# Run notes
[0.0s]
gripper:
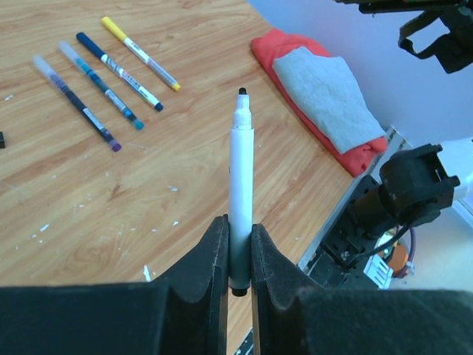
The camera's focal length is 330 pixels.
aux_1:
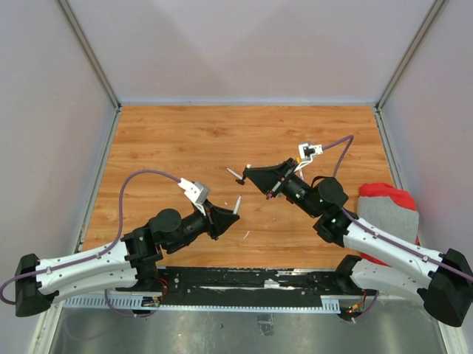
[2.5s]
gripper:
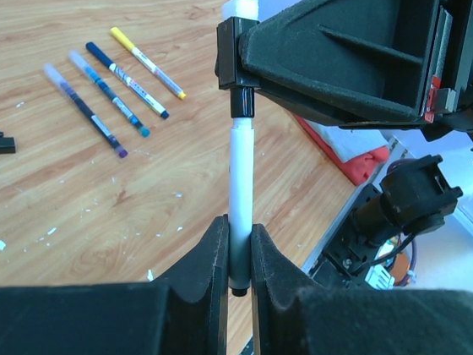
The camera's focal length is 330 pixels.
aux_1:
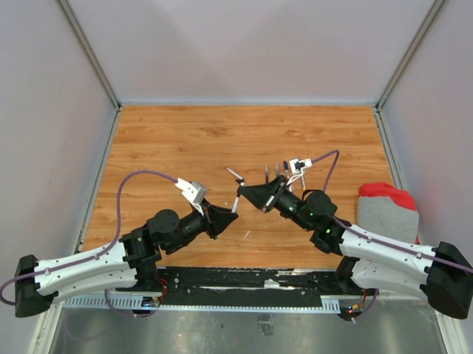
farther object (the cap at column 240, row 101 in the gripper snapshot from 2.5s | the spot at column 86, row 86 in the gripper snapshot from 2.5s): The spot at column 86, row 86 in the gripper snapshot from 2.5s
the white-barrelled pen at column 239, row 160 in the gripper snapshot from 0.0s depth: 12cm
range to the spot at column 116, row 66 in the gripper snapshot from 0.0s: 43cm
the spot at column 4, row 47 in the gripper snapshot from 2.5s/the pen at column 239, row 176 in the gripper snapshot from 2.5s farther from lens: The spot at column 4, row 47 in the gripper snapshot from 2.5s
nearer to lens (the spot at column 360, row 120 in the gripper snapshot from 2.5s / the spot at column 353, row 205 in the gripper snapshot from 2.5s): The spot at column 360, row 120 in the gripper snapshot from 2.5s
